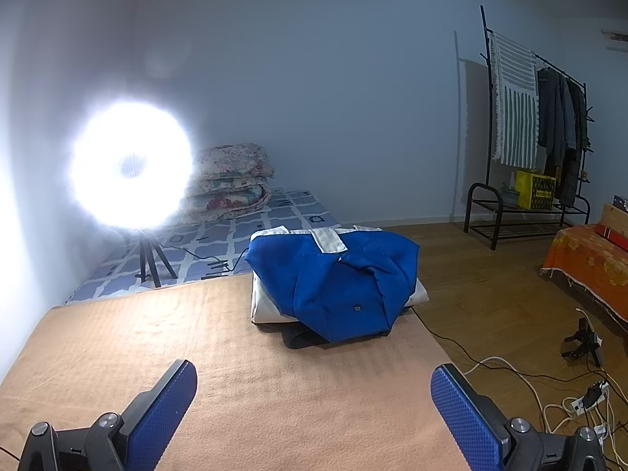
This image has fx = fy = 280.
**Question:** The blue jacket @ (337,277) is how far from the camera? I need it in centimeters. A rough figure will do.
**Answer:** 50 cm

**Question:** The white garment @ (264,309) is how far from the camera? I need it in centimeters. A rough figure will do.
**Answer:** 50 cm

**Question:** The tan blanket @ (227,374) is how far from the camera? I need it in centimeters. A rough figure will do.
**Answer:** 44 cm

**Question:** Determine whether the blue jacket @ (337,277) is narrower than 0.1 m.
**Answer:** nope

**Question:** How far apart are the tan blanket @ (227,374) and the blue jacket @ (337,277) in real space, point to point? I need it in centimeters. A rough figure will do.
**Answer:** 25 cm

